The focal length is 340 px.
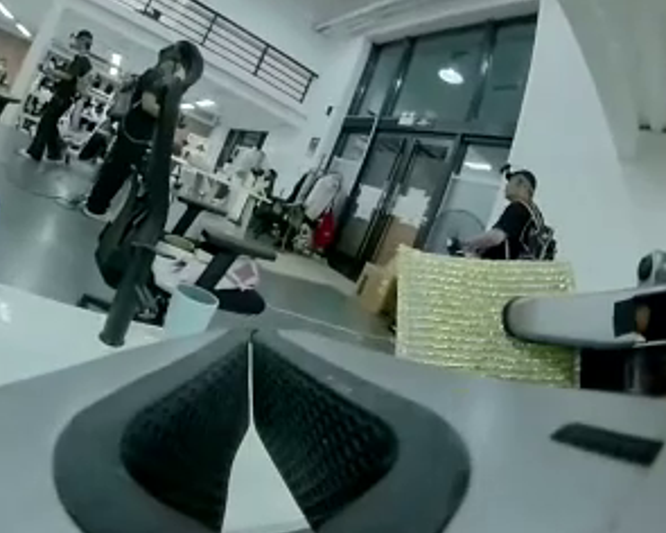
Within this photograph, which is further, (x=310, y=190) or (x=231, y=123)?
(x=231, y=123)

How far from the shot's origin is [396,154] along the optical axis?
5.442 m

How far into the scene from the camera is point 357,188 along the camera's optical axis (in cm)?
581.0

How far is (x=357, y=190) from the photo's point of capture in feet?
19.010

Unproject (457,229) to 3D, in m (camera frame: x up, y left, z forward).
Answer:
(0.439, -1.631, 4.562)

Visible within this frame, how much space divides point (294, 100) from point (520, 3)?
4.456 metres

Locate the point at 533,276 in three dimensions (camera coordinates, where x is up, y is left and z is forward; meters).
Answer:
(-0.012, -0.138, 0.236)

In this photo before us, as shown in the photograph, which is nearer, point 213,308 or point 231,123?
point 213,308

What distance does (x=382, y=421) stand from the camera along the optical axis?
7.4 centimetres

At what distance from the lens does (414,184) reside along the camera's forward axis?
514.4 cm

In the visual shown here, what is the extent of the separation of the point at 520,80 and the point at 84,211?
552.7 centimetres

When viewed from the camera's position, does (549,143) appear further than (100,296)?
Yes

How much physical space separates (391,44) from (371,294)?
4998 millimetres

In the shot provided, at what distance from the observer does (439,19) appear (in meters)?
4.786

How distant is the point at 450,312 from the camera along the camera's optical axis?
236 millimetres

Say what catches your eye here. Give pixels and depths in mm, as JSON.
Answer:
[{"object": "scrubber", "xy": [482, 324], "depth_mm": 233}]

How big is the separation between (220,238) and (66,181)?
9.775ft

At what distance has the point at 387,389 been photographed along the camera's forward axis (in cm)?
8.3
